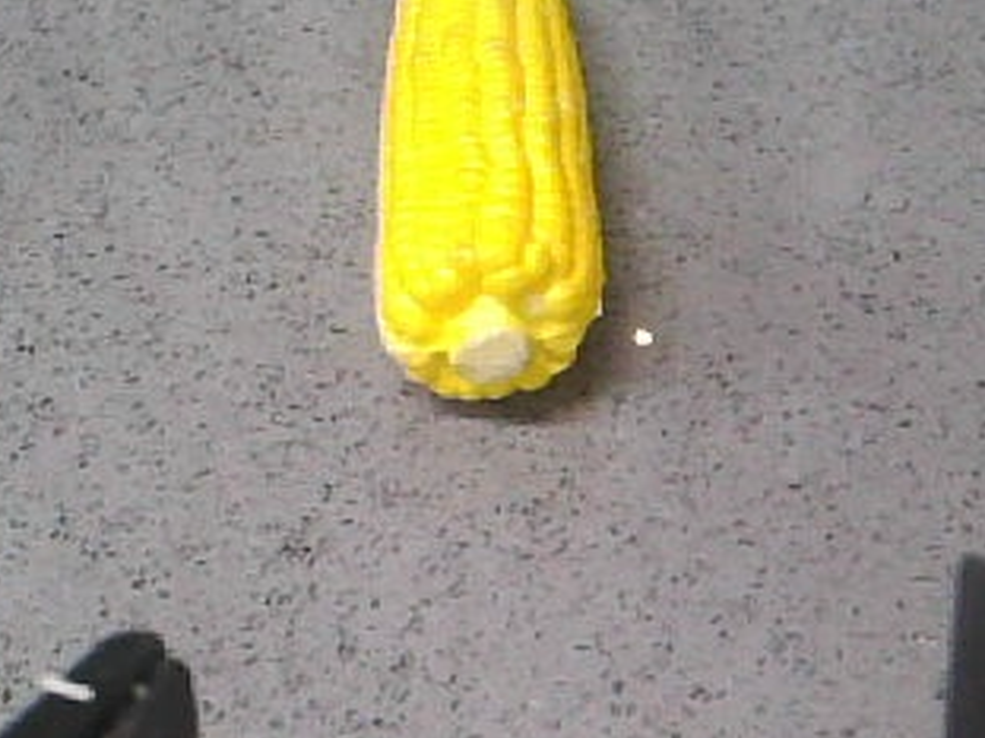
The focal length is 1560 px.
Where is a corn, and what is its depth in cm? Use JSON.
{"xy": [486, 169], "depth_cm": 32.5}
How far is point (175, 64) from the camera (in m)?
0.430
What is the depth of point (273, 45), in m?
0.436
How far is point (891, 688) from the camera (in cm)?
29.5
